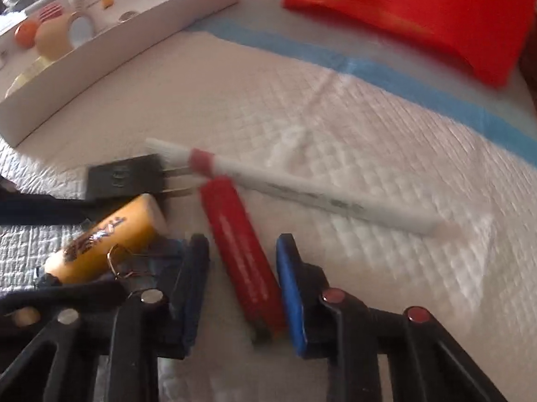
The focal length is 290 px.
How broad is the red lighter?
Approximately 1.7 cm.
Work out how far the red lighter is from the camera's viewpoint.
Looks like 11.2 cm.
